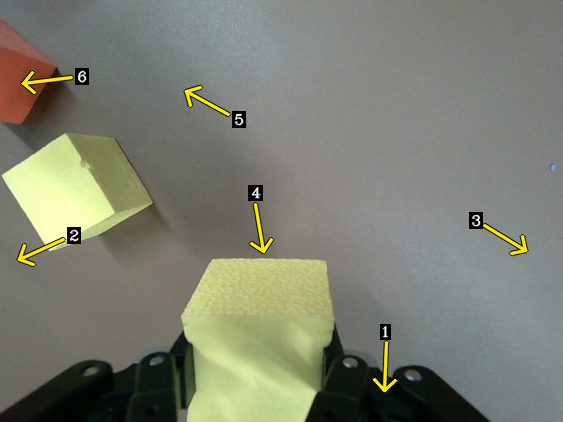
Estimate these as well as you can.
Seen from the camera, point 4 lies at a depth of 28.8 cm.
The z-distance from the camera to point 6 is 26.3 cm.
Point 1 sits 10.7 cm from the camera.
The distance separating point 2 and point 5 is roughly 21.9 cm.
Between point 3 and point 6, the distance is 41.6 cm.
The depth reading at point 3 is 26.9 cm.
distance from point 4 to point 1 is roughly 18.9 cm
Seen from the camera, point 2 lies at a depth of 30.9 cm.
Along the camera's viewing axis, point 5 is 27.1 cm out.
